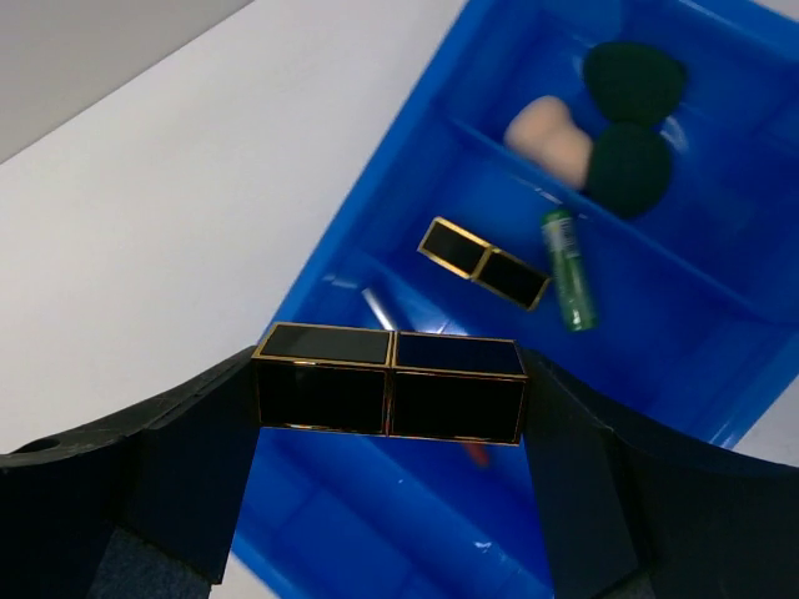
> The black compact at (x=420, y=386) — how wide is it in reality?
Probably around 28 mm.
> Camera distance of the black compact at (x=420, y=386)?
127 mm from the camera.
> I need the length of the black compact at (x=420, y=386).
72 mm or so.
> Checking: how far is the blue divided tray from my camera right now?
Estimated at 323 mm.
